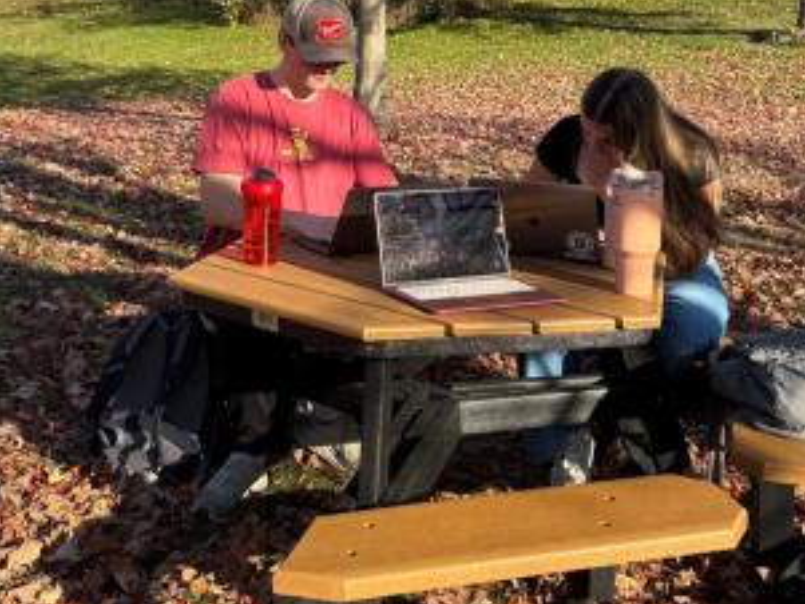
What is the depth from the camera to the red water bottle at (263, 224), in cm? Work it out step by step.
Edges: (261, 168), (261, 267)
Physical span parallel to the image plane: about 30.1 cm
Apparent span = 267 - 168 = 99 px
Focal length: about 1270 px
Distance = focal length * physical span / apparent span = 1270 * 30.1 / 99 = 386.1 cm
